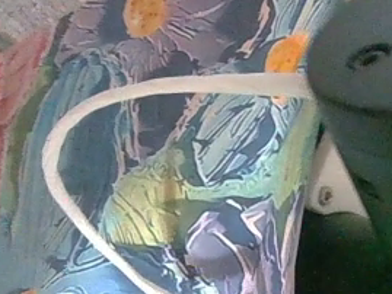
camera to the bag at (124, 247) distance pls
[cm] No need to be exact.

Maybe 18cm.

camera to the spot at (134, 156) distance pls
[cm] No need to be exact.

Maybe 19cm.

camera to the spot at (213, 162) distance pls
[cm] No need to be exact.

Maybe 16cm.

